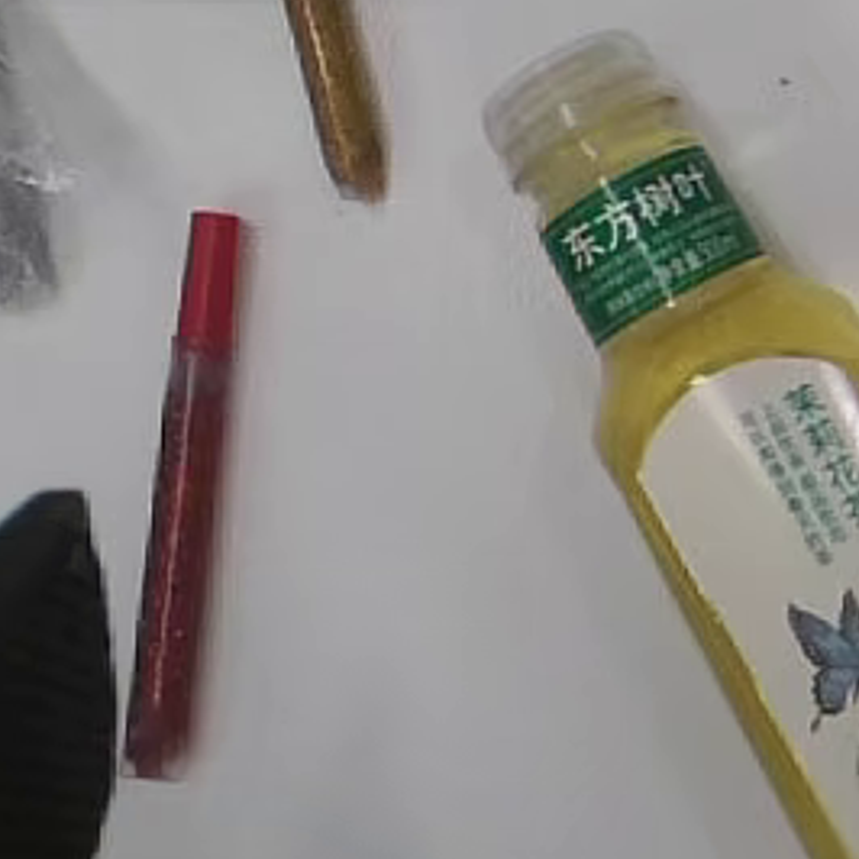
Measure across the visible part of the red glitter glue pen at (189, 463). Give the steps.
Real span ~ 12.9 cm
Opposite edges: (153, 775), (218, 214)
Apparent span = sqrt((218 - 153)**2 + (775 - 214)**2) = 565 px
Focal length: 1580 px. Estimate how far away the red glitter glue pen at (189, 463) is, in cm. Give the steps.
Distance = focal length * real span / apparent span = 1580 * 12.9 / 565 = 36.1 cm
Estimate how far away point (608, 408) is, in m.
0.32
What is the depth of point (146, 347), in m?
0.39
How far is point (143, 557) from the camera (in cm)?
38.2
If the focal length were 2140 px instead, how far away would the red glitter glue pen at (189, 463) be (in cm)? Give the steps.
Distance = focal length * real span / apparent span = 2140 * 12.9 / 565 = 48.9 cm
